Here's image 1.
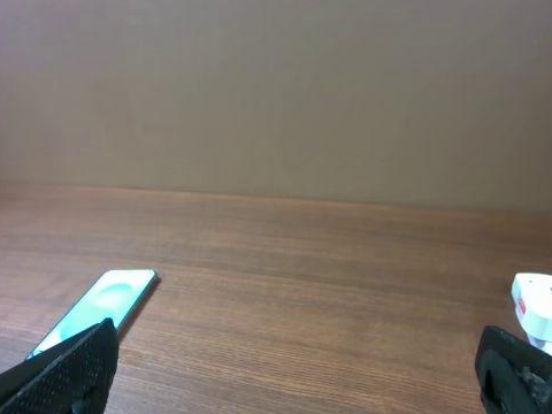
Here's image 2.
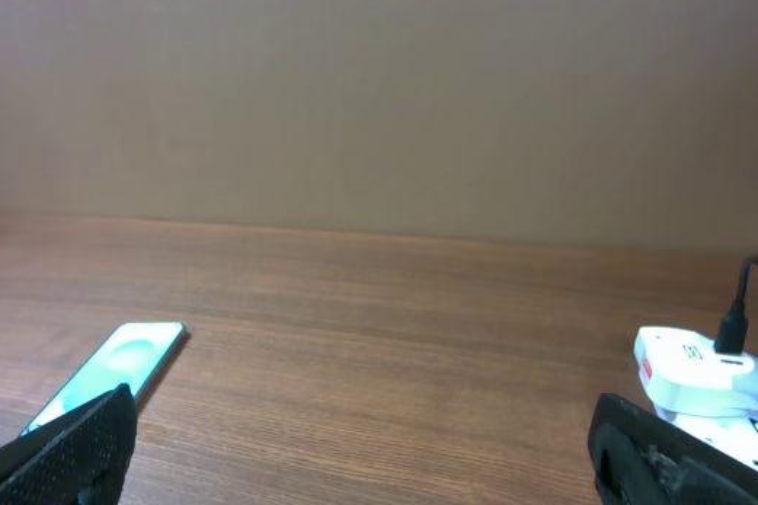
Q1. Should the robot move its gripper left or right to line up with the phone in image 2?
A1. Left.

